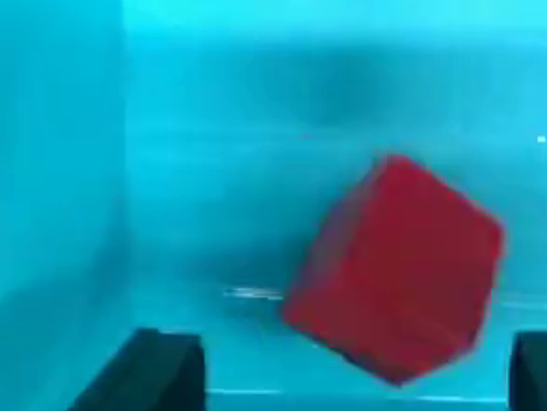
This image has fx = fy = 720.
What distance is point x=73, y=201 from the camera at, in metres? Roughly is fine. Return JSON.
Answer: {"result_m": 0.23}
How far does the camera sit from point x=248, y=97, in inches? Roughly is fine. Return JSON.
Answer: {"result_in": 10}
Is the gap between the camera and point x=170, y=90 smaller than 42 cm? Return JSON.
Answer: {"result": true}
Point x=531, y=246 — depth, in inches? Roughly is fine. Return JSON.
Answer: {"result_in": 10}
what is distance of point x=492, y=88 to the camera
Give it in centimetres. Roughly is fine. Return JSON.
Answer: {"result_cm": 24}
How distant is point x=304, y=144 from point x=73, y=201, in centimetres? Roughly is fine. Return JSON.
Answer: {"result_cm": 8}
